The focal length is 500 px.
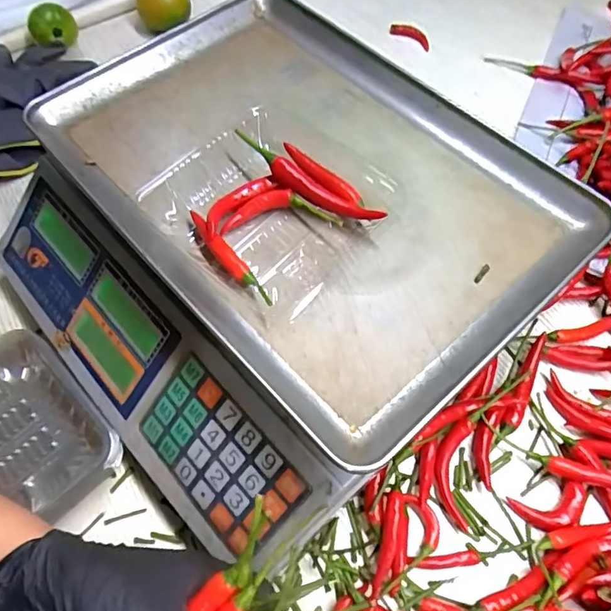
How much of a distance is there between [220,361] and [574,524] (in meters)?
0.25

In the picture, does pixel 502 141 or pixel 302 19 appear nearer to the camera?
pixel 502 141

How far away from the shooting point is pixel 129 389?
0.33 m

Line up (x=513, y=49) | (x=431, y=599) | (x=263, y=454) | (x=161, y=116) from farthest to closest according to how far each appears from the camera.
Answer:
(x=513, y=49) → (x=161, y=116) → (x=431, y=599) → (x=263, y=454)

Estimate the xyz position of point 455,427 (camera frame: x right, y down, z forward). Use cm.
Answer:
(10.4, 8.5, 35.1)

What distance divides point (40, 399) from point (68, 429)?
1.44 inches

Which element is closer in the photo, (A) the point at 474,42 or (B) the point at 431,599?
(B) the point at 431,599

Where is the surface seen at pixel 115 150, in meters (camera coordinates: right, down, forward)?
(-0.134, -0.109, 0.346)

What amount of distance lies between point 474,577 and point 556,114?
1.429 ft

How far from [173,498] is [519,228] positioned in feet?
0.91

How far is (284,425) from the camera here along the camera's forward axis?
0.915 feet

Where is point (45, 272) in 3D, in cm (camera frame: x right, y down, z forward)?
(-20.2, -2.5, 37.8)

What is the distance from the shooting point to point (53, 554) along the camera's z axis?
0.23 meters

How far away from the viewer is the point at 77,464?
1.087 ft

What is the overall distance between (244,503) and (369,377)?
10.6 centimetres

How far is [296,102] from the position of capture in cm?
36.0

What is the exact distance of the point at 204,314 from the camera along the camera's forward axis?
279 millimetres

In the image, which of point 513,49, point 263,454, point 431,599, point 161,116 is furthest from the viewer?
point 513,49

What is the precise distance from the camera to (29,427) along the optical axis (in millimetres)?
347

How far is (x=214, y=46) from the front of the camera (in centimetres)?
37.8

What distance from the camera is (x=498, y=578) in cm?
32.2

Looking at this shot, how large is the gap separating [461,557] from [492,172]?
25.0 cm

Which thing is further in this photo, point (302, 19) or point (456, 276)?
point (302, 19)
